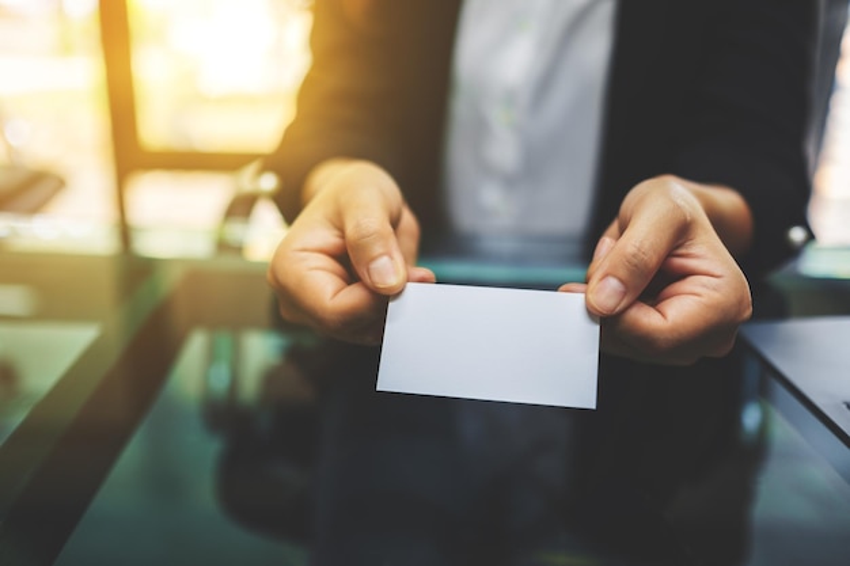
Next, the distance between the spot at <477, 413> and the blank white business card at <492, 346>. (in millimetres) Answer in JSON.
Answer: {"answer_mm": 136}
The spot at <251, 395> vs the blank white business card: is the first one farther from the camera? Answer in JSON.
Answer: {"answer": true}
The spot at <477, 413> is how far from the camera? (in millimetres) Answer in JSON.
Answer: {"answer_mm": 511}
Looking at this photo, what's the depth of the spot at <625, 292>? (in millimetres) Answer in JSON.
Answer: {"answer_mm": 393}
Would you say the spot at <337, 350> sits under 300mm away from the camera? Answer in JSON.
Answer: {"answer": false}
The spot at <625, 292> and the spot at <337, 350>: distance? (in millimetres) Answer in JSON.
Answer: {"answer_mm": 211}
